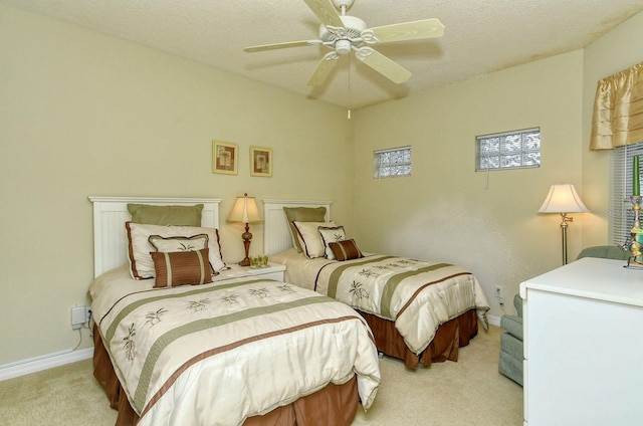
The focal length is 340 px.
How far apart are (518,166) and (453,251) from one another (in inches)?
45.2

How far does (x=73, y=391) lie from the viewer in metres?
2.25

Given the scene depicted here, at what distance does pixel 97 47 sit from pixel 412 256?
3.89 metres

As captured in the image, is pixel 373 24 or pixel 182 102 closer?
pixel 373 24

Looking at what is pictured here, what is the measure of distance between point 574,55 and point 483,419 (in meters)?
3.17

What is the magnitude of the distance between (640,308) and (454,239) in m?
2.79

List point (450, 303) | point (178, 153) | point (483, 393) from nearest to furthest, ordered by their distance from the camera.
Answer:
1. point (483, 393)
2. point (450, 303)
3. point (178, 153)

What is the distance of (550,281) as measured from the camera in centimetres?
141

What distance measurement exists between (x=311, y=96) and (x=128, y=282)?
10.2 feet

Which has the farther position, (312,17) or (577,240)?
(577,240)

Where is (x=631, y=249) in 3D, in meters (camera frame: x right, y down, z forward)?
(1.49, 0.18, 1.62)

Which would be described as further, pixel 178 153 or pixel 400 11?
pixel 178 153

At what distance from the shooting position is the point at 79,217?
2723 mm

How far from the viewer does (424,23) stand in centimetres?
180

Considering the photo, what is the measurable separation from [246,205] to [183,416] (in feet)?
8.05

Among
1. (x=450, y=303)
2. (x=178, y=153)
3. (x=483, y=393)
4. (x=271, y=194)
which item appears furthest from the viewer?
(x=271, y=194)

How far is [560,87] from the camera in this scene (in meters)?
3.16

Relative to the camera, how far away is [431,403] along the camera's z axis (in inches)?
84.4

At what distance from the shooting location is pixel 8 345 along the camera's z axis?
243cm

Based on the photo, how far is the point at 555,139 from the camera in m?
3.20

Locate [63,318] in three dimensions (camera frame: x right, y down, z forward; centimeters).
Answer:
(-203, 84, 265)

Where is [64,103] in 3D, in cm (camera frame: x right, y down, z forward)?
(-202, -86, 265)

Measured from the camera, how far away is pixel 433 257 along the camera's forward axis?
409 cm
